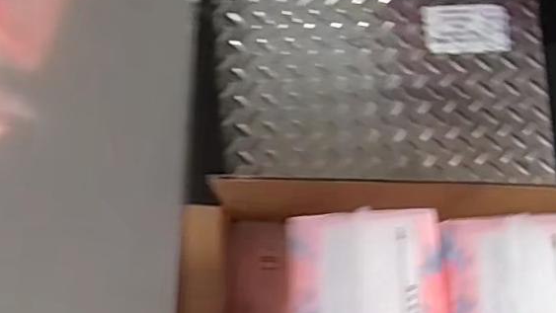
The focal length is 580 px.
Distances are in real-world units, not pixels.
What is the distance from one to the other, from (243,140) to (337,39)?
0.669ft

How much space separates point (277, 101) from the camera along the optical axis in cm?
86.1

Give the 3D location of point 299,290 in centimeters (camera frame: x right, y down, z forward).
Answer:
(1.3, 7.6, 32.4)

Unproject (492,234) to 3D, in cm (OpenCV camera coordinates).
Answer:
(11.7, 4.2, 30.1)

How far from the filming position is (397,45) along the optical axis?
33.96 inches

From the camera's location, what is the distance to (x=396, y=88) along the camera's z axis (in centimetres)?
85.5

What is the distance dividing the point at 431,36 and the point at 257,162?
12.57 inches

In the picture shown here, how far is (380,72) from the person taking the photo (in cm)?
85.8

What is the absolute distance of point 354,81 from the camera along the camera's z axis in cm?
85.7

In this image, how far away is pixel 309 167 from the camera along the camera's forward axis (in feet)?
2.802

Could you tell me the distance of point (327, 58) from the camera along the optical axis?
86.2 cm

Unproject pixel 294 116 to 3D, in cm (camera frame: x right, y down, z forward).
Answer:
(2.8, -5.8, 86.0)

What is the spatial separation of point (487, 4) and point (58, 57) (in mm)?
592

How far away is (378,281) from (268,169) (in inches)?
21.82

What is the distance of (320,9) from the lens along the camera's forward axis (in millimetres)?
877

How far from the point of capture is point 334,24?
2.859 feet

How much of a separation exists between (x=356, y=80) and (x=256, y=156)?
18.4 cm
